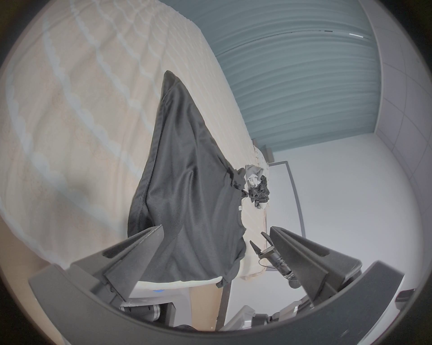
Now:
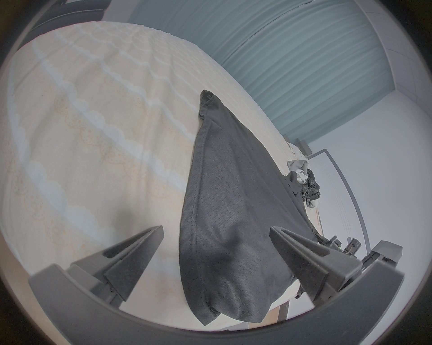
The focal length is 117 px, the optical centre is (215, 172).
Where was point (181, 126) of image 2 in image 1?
[152, 129]
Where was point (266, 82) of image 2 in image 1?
[253, 86]
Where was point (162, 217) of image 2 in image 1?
[129, 200]
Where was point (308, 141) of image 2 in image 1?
[274, 150]
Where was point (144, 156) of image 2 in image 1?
[121, 155]
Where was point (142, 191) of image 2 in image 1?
[118, 181]
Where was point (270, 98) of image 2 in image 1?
[251, 102]
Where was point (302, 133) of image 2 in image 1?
[270, 141]
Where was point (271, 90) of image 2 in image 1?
[255, 95]
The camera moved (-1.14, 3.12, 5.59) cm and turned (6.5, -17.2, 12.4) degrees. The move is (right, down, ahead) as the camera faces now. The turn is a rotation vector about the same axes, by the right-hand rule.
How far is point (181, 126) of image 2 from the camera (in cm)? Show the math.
Match in image 1: (152, 129)
Lens distortion: too large to triangulate
Depth by eye ≈ 15.3 cm
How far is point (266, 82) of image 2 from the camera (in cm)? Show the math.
Match in image 1: (253, 86)
Lens distortion: too large to triangulate
Depth by eye ≈ 112.8 cm
